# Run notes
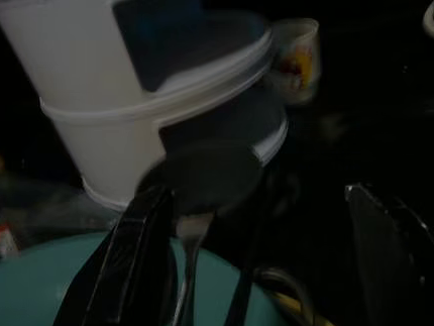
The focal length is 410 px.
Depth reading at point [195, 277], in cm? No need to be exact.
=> 21 cm.
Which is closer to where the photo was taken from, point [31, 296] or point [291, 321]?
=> Point [291, 321].
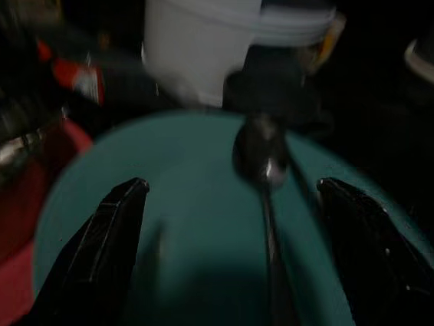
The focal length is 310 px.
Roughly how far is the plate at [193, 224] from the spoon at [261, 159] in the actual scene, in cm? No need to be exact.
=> 6 cm.
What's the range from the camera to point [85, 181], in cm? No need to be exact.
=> 16 cm.
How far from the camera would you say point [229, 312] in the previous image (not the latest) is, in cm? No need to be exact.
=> 19 cm.
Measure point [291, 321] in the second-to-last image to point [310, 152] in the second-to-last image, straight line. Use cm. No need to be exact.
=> 25 cm.
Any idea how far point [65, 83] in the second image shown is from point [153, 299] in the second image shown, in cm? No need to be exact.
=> 25 cm.
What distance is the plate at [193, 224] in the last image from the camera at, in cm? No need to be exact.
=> 17 cm.
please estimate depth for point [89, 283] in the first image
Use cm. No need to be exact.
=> 7 cm.
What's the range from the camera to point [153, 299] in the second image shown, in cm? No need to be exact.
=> 14 cm.
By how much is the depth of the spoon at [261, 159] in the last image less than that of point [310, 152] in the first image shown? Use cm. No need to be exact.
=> 21 cm.
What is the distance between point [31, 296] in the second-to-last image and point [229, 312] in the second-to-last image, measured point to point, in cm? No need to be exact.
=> 12 cm.
